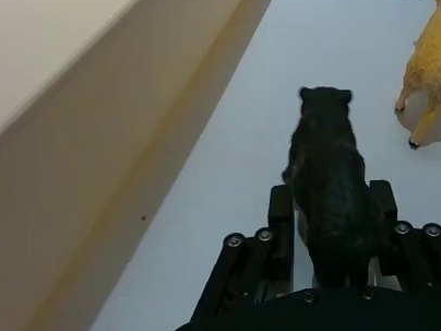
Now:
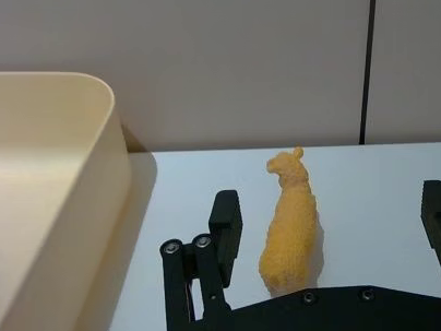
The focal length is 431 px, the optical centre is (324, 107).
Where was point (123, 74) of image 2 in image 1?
out of view
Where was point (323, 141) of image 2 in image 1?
out of view
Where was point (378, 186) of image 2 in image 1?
out of view
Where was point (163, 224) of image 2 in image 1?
[282, 30]
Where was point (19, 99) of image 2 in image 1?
out of view
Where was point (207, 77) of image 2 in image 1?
out of view
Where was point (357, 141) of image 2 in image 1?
out of view
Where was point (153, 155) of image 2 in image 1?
out of view
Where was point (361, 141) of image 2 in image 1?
out of view
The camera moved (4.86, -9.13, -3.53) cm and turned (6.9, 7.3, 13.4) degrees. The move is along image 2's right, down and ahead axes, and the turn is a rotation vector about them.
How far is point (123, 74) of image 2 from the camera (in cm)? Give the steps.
Match in image 1: out of view, so can't triangulate
Depth ≈ 34.3 cm
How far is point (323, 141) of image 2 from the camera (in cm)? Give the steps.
Match in image 1: out of view, so can't triangulate
Depth ≈ 39.6 cm
